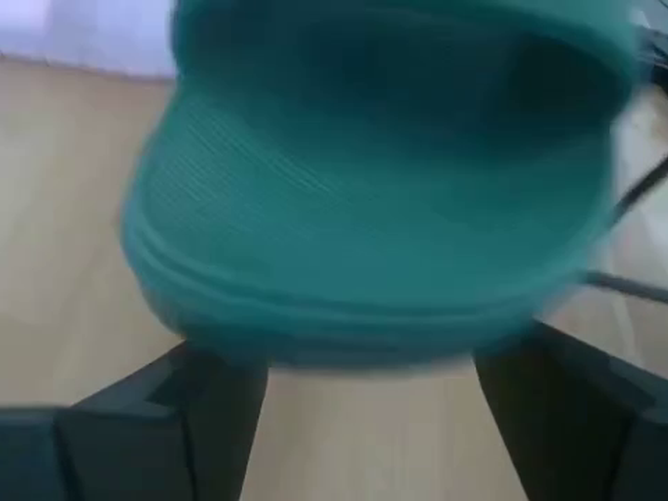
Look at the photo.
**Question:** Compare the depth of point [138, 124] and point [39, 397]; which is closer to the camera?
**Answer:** point [39, 397]

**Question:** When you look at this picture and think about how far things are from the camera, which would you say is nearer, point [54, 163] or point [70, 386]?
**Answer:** point [70, 386]

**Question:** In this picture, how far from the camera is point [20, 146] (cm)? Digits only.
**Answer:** 25.2

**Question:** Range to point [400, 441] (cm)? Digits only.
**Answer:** 22.3

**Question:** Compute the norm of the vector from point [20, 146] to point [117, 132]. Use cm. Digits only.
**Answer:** 5.4

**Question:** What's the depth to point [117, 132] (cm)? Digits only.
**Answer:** 27.6

